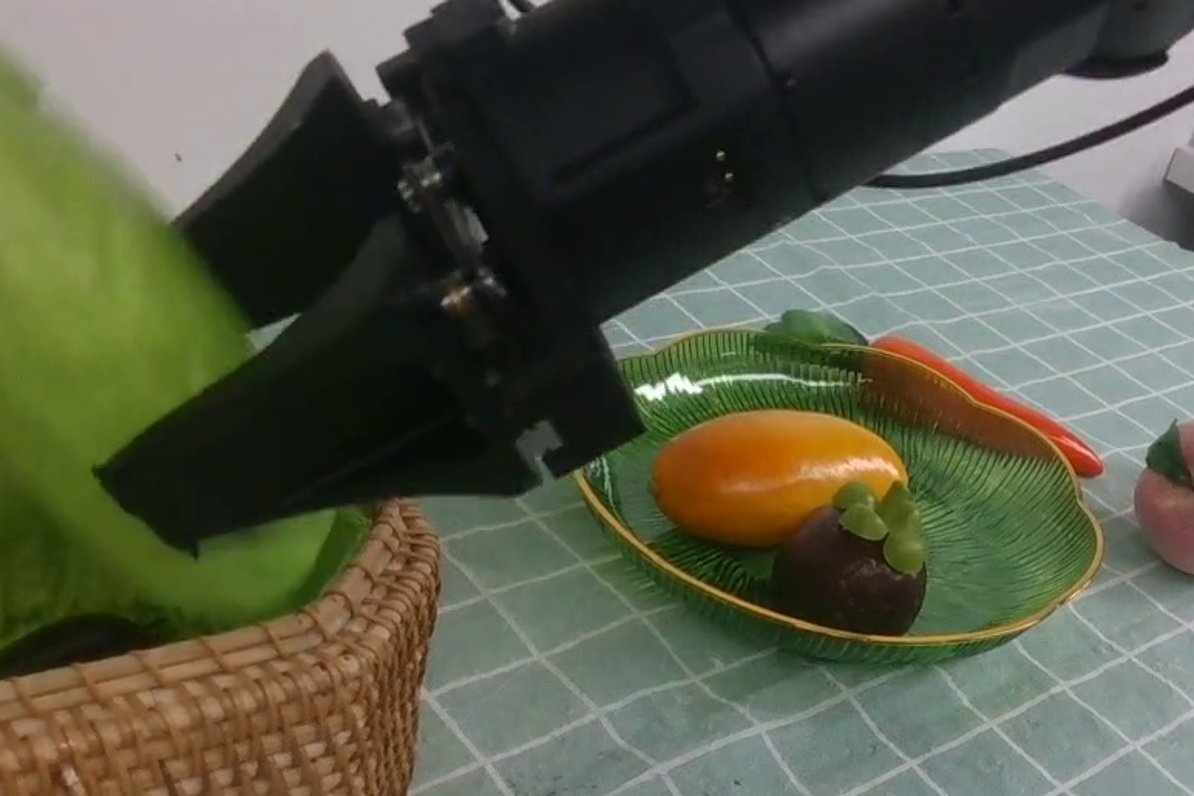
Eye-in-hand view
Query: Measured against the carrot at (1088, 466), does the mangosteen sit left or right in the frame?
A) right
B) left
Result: B
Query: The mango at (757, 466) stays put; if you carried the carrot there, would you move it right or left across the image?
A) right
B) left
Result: B
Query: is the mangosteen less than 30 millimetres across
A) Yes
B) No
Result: B
